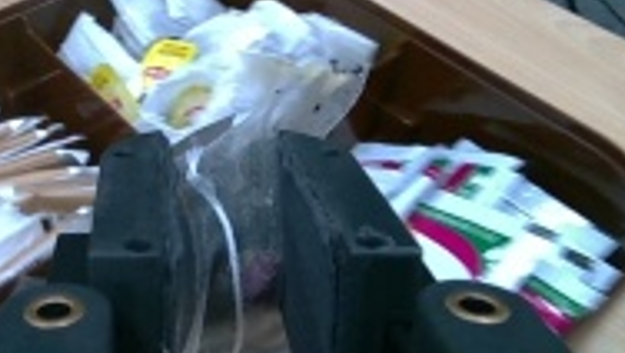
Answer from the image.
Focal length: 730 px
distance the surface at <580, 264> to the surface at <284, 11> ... 16.9 cm.
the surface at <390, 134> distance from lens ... 35.4 cm.
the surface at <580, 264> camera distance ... 27.7 cm.
